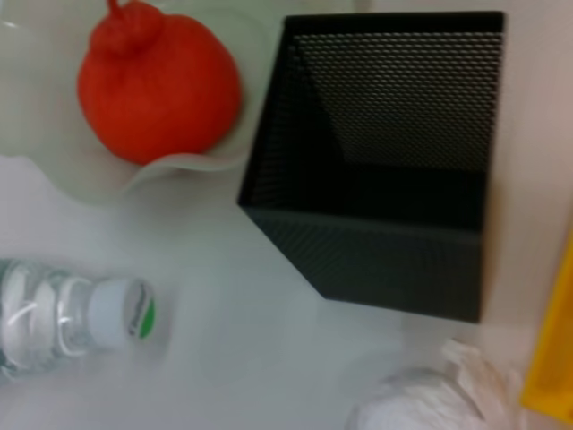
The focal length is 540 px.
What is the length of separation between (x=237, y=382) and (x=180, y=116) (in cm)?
13.4

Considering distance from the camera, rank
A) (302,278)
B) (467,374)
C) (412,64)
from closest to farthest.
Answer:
(412,64) → (467,374) → (302,278)

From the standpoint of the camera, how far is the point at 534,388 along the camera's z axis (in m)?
0.163

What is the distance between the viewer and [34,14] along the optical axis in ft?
1.079

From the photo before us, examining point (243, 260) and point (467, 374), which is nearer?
point (467, 374)

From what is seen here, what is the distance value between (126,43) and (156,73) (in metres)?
0.019

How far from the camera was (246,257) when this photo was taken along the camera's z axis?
27.9cm

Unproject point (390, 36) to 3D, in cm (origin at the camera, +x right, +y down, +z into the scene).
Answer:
(3.3, -6.1, 18.6)

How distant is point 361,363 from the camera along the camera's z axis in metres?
0.241

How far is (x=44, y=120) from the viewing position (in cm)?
30.7

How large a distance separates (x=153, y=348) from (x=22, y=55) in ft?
0.620

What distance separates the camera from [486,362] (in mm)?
227

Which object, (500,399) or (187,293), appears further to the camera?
(187,293)

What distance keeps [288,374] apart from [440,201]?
0.108 metres

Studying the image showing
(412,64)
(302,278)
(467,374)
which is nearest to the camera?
(412,64)

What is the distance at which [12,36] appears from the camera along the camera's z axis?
321 mm

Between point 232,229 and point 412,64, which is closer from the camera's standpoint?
point 412,64

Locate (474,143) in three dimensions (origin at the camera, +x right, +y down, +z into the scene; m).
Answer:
(0.078, -0.031, 0.234)

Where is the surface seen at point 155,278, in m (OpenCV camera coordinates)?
(-0.073, 0.033, 0.291)

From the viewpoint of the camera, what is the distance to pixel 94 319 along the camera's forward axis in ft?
0.819

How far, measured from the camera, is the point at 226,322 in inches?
10.56

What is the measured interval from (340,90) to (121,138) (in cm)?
12.7

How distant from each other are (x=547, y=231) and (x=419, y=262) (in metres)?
0.095
